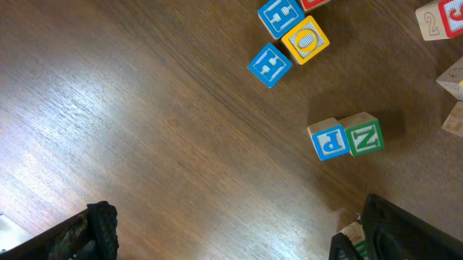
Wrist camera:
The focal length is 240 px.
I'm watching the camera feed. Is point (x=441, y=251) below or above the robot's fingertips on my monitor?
Below
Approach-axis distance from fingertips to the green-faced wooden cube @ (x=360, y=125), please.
127 mm
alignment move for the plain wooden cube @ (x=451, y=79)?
Right 193 mm; up 23 mm
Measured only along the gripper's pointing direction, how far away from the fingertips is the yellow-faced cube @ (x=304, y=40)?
148 mm
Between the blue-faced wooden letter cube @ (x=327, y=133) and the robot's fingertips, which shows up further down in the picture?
The robot's fingertips
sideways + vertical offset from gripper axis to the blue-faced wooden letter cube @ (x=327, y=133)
Right 92 mm; down 29 mm
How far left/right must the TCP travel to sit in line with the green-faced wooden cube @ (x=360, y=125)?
Right 120 mm
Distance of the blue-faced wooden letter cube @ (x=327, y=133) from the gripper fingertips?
162 mm
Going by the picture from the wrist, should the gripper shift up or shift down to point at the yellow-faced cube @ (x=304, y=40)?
Up
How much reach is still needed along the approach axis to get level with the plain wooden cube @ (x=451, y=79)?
134 mm
